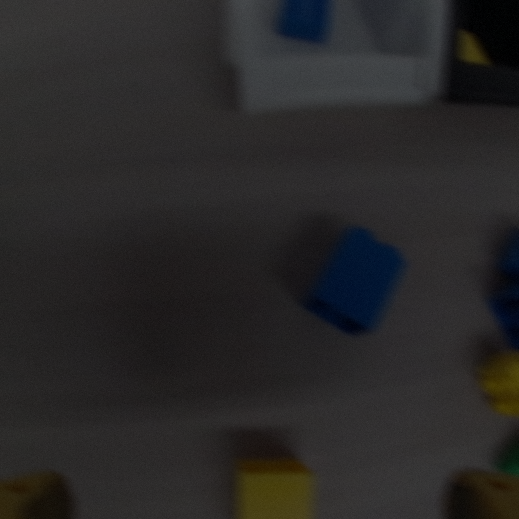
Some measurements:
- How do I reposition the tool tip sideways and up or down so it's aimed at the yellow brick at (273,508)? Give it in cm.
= right 0.8 / down 7.5
